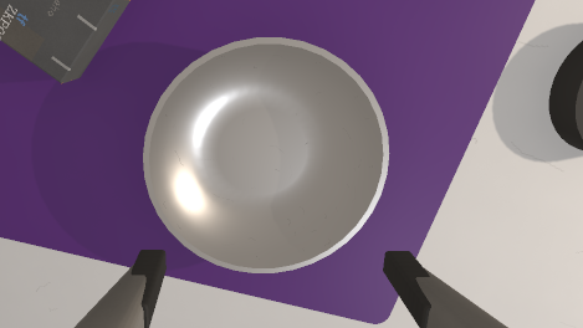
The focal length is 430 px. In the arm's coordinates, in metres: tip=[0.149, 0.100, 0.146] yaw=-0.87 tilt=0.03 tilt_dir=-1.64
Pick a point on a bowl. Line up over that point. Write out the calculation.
Bowl: at (266, 154)
Where the gripper would land: (253, 162)
Gap right in the image ≈ 0.007 m
Gap up in the image ≈ 0.005 m
Image right, in the arm's axes = (cos(yaw), sin(yaw)) = (cos(-0.87), sin(-0.87)) = (0.645, -0.764)
Image up, in the arm's axes = (-sin(yaw), cos(yaw)) = (0.764, 0.645)
Move = gap right · image right + gap up · image up = 0.007 · (0.645, -0.764) + 0.005 · (0.764, 0.645) = (0.008, -0.002) m
Target = tip + move = (0.149, 0.100) + (0.008, -0.002) = (0.157, 0.098) m
Distance to move = √(0.008² + (-0.002)²) = 0.008 m
Lined up to begin with (within 0.02 m)? 0.008 < 0.02, so yes
